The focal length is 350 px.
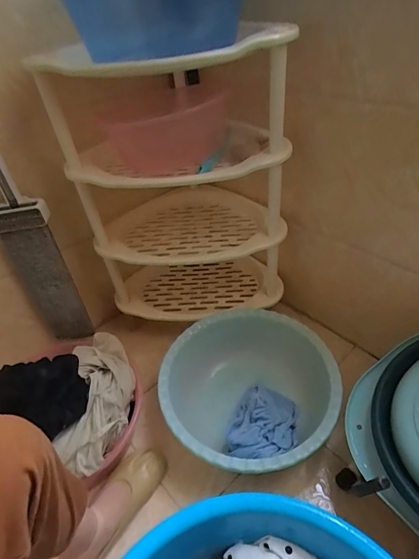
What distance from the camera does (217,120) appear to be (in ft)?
2.271

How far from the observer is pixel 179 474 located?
0.752 meters

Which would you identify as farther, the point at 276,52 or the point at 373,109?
the point at 373,109

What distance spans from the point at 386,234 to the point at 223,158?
0.380 m

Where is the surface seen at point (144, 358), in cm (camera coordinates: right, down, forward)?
(-17.8, 21.8, 96.4)

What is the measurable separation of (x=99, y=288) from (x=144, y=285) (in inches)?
5.08

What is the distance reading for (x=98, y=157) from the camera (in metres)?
0.747

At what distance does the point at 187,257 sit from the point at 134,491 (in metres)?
0.487

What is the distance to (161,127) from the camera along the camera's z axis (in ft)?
2.016

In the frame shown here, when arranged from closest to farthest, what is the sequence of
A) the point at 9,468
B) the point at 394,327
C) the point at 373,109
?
the point at 9,468, the point at 373,109, the point at 394,327

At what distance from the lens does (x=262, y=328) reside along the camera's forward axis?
841 mm

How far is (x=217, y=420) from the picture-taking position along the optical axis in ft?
2.771

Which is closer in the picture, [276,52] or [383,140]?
[276,52]

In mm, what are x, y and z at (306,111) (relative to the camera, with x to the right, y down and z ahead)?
(188, -326, 681)

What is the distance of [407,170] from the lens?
63.8 cm

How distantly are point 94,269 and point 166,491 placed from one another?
0.557 metres

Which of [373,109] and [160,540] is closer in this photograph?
[160,540]

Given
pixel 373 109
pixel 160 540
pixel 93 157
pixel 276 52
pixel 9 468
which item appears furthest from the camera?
pixel 93 157

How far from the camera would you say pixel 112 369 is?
0.718 metres

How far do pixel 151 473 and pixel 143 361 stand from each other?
0.312m

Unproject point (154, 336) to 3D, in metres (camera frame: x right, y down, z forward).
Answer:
(-0.157, 0.162, 1.001)

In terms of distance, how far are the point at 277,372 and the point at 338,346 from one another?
7.80 inches

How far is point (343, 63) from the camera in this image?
0.608m
